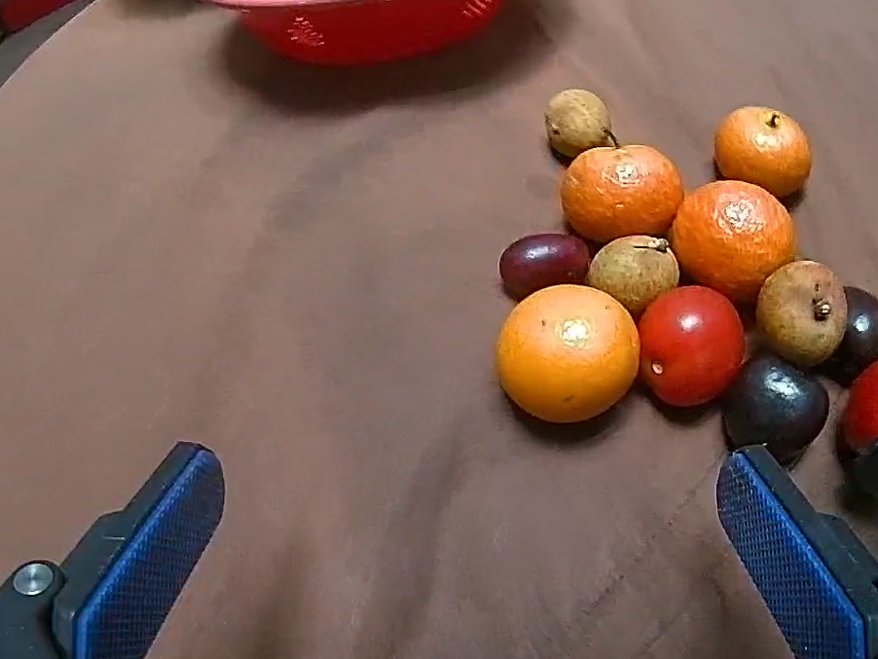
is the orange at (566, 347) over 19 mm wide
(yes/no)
yes
